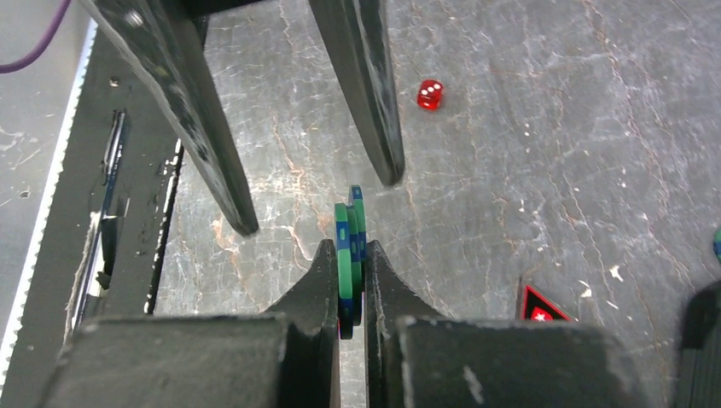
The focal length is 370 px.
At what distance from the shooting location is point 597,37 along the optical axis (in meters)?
0.297

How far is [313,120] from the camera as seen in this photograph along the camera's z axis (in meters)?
0.316

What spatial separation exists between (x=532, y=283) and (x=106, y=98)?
1.334 feet

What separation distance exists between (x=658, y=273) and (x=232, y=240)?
31.7cm

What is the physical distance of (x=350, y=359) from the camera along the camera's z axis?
98 mm

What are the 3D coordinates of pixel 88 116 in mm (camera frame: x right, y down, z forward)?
(-258, -83, 345)

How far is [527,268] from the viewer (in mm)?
267

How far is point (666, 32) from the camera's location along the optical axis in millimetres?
290

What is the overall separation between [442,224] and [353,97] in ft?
0.659

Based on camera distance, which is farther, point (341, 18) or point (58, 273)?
point (58, 273)

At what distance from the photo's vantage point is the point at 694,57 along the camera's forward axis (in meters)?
0.283

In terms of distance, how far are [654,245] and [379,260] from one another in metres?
0.247

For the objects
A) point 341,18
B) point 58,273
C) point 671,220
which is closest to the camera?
point 341,18

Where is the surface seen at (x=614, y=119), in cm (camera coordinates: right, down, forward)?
(19.5, -6.4, 28.1)

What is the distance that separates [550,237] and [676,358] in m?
0.107

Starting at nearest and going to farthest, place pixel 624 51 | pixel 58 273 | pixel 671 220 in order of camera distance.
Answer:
pixel 671 220, pixel 624 51, pixel 58 273

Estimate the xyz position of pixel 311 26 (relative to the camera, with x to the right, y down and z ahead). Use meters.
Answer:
(-0.045, -0.162, 0.337)

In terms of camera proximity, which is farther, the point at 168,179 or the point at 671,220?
the point at 168,179

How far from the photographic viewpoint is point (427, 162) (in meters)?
0.295

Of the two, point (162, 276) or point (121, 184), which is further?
point (121, 184)

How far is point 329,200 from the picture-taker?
0.299 m

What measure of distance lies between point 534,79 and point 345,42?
262 mm

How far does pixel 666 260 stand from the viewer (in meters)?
0.256
